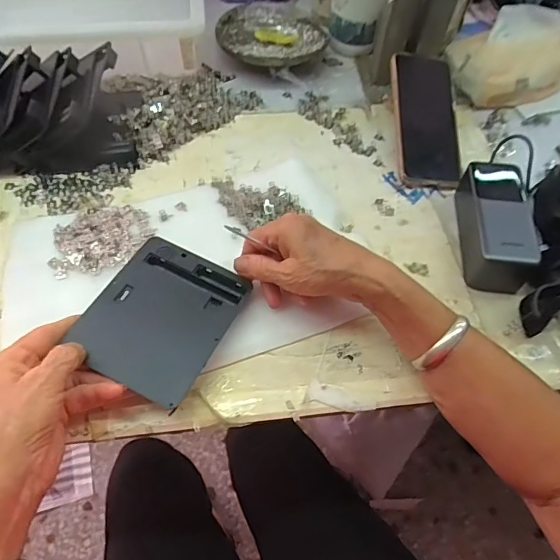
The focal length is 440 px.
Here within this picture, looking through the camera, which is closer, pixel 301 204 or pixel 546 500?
pixel 546 500

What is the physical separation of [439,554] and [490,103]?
95.0cm

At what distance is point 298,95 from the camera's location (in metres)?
0.578

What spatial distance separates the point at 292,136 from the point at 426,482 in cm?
93.2

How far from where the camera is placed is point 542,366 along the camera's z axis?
39.8 cm

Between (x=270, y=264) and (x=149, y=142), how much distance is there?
249mm

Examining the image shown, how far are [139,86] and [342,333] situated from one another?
1.355ft

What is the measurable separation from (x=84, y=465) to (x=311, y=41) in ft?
3.410

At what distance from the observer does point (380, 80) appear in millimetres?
574

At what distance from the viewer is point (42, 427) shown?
11.10 inches

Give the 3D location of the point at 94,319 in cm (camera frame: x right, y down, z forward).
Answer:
(-15.5, 3.3, 36.8)

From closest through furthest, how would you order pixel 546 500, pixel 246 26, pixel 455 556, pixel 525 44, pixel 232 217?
1. pixel 546 500
2. pixel 232 217
3. pixel 525 44
4. pixel 246 26
5. pixel 455 556

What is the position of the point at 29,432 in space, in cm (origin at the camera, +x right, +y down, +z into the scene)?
(-15.6, 9.5, 27.5)

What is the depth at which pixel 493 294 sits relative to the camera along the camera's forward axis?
436 mm

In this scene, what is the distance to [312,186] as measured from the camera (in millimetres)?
491

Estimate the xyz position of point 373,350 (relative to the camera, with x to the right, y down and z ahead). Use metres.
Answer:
(0.084, 0.063, 0.396)

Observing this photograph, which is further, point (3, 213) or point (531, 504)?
point (3, 213)

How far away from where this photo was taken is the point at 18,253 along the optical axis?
0.433 metres

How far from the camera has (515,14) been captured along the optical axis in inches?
21.56

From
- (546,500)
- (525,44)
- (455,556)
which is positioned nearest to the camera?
(546,500)

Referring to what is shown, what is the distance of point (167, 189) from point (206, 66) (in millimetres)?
215

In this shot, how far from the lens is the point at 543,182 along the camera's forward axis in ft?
1.613

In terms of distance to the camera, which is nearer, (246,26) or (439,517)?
(246,26)
